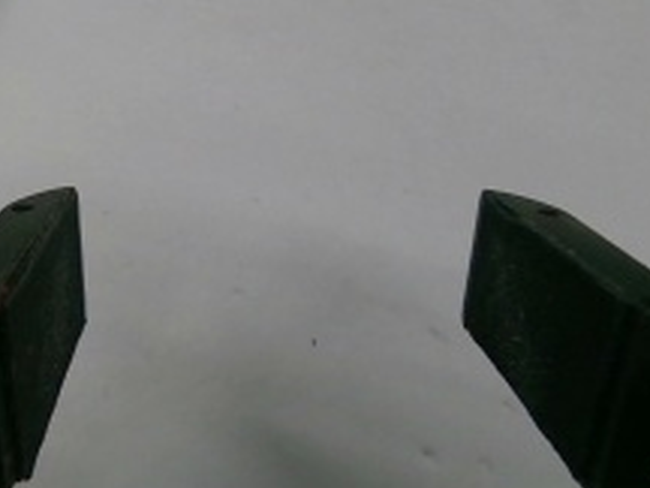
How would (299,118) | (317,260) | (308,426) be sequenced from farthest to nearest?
(299,118)
(317,260)
(308,426)

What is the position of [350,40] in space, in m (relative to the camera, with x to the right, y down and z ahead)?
(0.007, -0.062, 0.201)

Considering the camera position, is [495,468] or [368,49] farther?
[368,49]

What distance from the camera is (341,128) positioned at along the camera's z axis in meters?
0.183

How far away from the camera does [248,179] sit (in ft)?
0.558

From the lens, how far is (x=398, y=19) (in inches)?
8.20

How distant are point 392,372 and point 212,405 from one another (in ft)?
0.132

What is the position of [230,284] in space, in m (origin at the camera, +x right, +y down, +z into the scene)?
(-0.023, 0.010, 0.154)

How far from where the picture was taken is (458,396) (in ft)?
0.490

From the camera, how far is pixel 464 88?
196mm

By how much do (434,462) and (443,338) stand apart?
0.090 feet

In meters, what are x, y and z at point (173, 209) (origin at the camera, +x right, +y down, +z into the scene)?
(-0.039, -0.009, 0.163)

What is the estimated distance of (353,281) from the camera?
0.159 m

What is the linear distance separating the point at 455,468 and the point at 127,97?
0.125 metres

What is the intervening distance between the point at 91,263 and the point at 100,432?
40 millimetres

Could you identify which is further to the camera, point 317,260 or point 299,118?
point 299,118

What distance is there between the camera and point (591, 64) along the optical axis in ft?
0.681

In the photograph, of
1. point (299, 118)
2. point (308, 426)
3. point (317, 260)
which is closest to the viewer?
point (308, 426)

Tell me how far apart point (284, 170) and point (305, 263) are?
2.8 centimetres

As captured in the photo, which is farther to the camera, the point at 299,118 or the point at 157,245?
the point at 299,118

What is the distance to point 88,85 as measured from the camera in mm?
179

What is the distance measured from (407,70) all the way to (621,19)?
2.97 inches

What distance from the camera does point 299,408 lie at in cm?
14.3
